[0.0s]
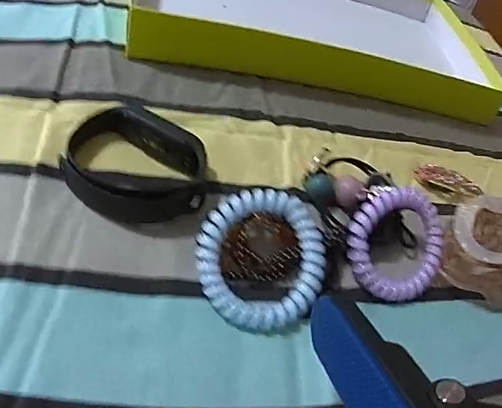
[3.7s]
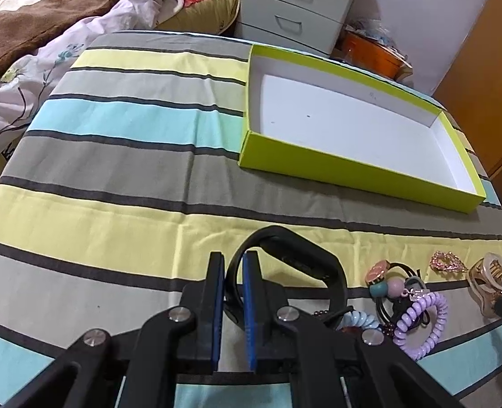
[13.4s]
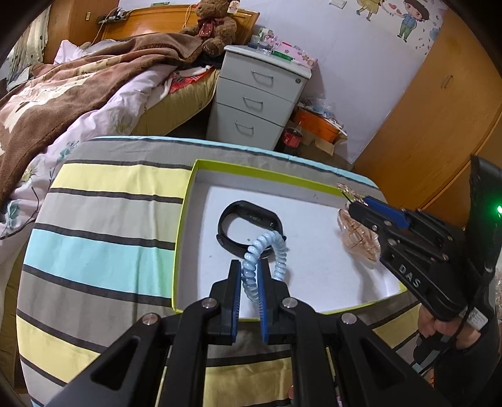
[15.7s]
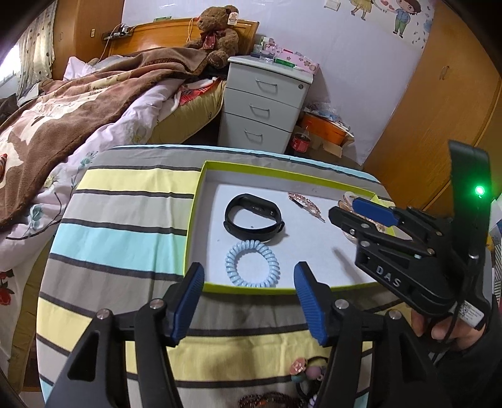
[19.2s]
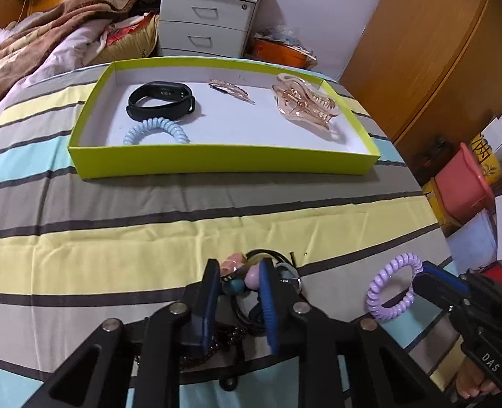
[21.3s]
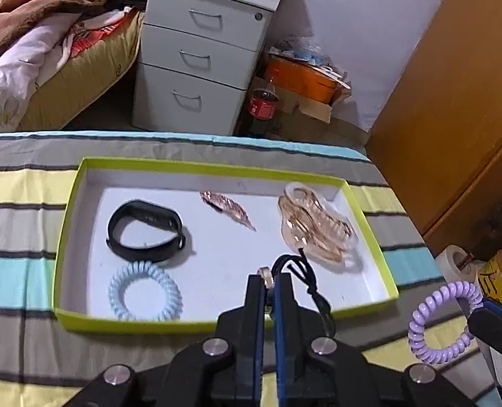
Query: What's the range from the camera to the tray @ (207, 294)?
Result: 0.245 metres
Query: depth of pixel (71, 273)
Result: 0.214 metres
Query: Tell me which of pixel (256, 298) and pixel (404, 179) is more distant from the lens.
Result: pixel (404, 179)
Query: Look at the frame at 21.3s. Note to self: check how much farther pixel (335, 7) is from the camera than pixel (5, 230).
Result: 0.910 metres
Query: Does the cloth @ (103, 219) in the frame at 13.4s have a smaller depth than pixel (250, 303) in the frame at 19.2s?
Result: nope
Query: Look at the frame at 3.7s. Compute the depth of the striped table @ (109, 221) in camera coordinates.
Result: 0.157 metres
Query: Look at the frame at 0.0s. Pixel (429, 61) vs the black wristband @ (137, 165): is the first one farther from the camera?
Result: yep
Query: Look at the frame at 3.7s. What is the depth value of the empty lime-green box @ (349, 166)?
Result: 0.193 metres
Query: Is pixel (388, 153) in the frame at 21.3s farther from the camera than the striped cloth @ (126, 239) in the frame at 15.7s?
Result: yep
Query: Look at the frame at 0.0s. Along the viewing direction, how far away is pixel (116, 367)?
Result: 0.147 metres
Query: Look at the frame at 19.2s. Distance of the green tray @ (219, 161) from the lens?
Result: 0.159 metres
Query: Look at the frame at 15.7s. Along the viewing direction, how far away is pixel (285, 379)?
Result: 0.128 metres
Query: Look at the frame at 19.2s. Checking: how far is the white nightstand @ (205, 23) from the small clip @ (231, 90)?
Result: 0.765 metres
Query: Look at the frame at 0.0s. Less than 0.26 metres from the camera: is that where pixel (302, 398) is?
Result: yep
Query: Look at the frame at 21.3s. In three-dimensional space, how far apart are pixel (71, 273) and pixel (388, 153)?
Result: 1.248 metres
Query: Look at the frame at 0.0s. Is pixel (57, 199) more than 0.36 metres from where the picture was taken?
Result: nope
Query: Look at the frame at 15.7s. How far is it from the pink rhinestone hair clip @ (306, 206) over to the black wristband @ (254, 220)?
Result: 0.081 metres
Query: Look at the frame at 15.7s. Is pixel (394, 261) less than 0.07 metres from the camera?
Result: nope
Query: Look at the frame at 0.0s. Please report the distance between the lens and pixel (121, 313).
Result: 0.159 metres
